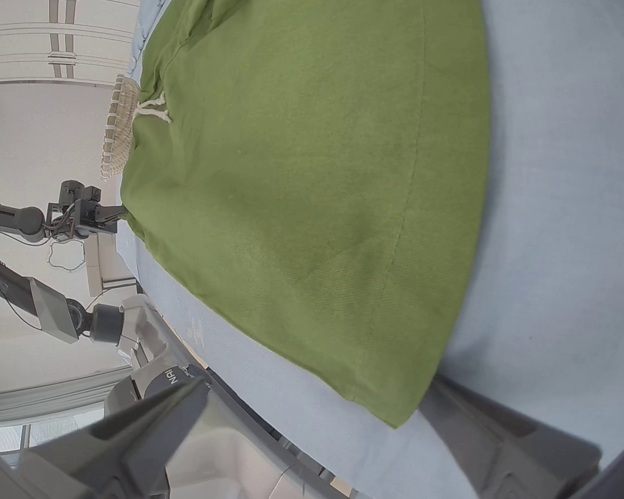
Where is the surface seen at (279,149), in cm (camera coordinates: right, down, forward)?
(-1.7, -5.1, 11.6)

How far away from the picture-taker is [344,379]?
9.1 cm

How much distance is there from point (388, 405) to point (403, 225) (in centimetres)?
6.5

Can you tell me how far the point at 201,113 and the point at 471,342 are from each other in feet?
0.79

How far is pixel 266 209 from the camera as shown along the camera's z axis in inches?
4.12

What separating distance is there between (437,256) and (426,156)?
3.2cm

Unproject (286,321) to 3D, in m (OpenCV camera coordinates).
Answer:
(-0.012, 0.033, 0.105)

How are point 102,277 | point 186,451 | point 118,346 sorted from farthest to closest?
point 102,277 > point 118,346 > point 186,451

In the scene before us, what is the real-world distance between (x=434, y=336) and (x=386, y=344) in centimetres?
1.6

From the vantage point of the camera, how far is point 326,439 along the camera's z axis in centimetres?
10.8

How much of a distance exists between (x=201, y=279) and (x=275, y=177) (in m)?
0.09

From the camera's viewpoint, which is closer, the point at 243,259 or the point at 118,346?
the point at 243,259

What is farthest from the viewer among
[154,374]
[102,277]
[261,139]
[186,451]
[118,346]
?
[102,277]

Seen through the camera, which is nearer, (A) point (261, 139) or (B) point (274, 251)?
(B) point (274, 251)

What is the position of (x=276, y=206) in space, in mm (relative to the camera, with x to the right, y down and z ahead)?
(-16, -20, 105)

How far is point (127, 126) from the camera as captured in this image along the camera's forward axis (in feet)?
1.28

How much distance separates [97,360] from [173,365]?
3687 millimetres

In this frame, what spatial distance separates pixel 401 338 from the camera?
71 millimetres

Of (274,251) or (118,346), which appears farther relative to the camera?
(118,346)

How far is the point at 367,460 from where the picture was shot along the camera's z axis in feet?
0.30

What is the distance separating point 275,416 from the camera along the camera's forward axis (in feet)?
0.46

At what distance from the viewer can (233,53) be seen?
148mm

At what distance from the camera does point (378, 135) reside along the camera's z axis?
0.08 metres
